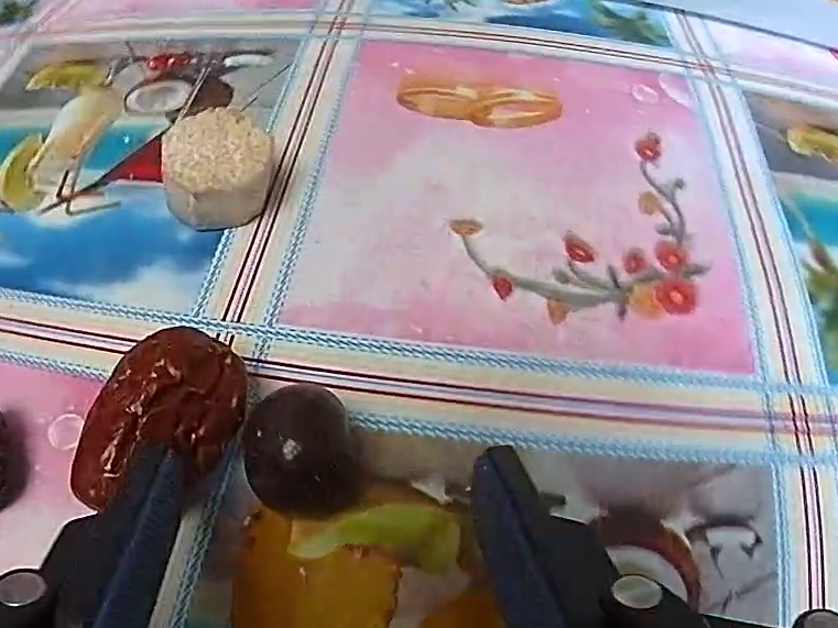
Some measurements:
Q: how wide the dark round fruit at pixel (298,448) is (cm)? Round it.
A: 2cm.
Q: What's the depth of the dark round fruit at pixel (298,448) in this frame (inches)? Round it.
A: 5in.
